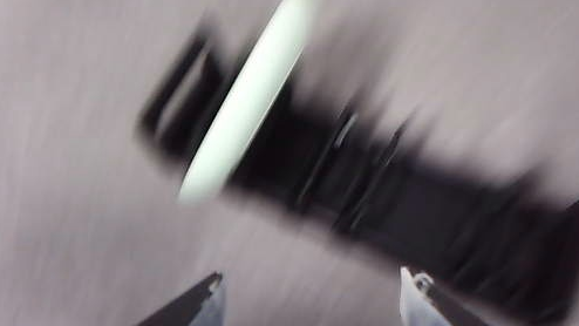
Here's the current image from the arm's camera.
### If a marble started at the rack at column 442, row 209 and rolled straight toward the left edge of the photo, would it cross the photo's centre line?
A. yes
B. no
A. yes

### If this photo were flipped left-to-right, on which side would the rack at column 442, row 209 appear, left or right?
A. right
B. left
B. left

